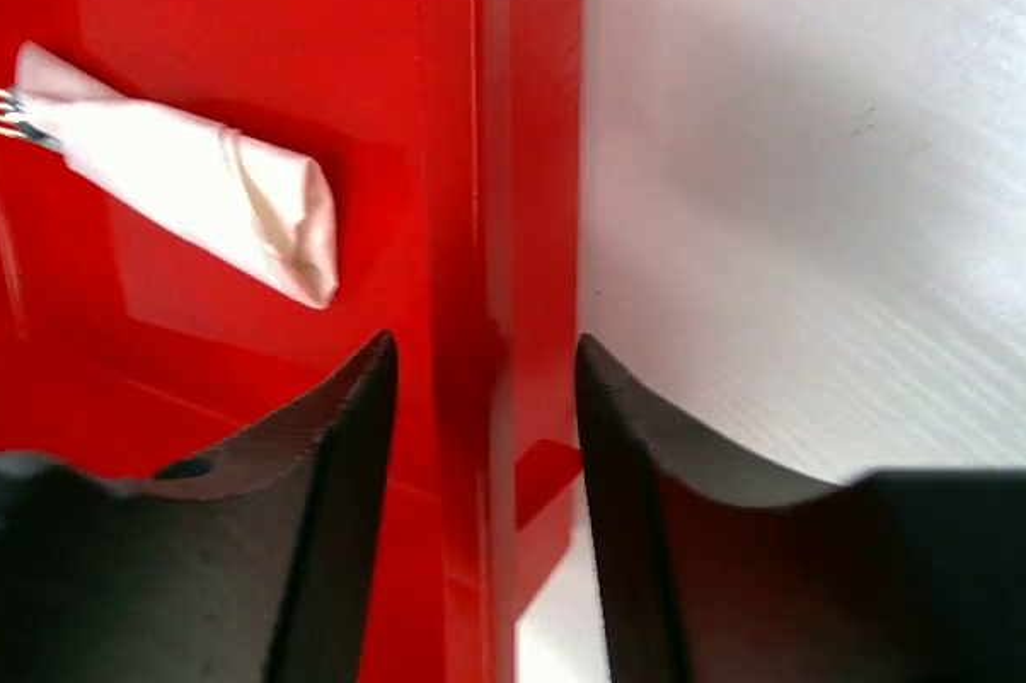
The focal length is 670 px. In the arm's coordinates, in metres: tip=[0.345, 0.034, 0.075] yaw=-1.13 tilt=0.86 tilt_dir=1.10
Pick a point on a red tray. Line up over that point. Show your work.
Red tray: at (377, 19)
Where the gripper would land: (486, 353)
Gap right in the picture ≈ -0.086 m
Gap up in the picture ≈ 0.083 m
Picture right, in the arm's axes = (cos(yaw), sin(yaw)) = (cos(-1.13), sin(-1.13)) = (0.427, -0.904)
Picture up, in the arm's axes = (-sin(yaw), cos(yaw)) = (0.904, 0.427)
Move = gap right * picture right + gap up * picture up = -0.086 * (0.427, -0.904) + 0.083 * (0.904, 0.427) = (0.038, 0.113) m
Goal = tip + move = (0.345, 0.034) + (0.038, 0.113) = (0.383, 0.147) m
Distance to move = sqrt(0.038^2 + 0.113^2) = 0.119 m
Lined up already (within 0.02 m)? 0.119 >= 0.02, so no
